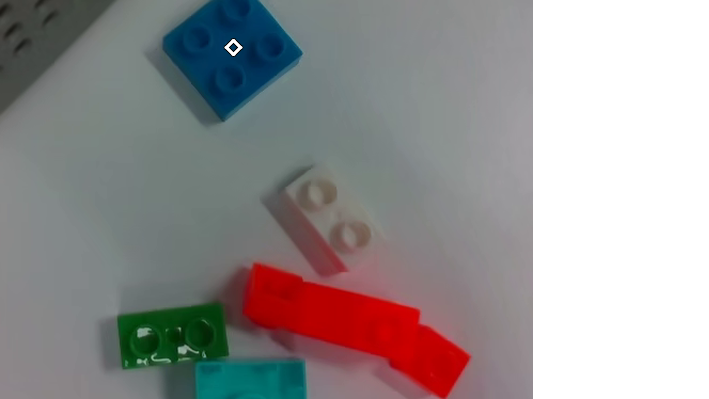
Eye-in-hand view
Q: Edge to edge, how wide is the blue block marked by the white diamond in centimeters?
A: 3.2 cm
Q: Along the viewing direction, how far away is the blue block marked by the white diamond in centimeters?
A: 19.8 cm
